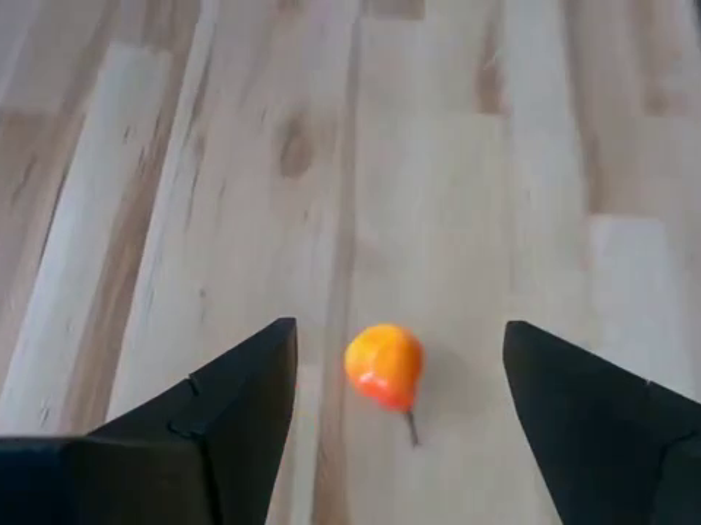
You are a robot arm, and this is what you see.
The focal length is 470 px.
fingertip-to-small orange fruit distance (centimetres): 7.9
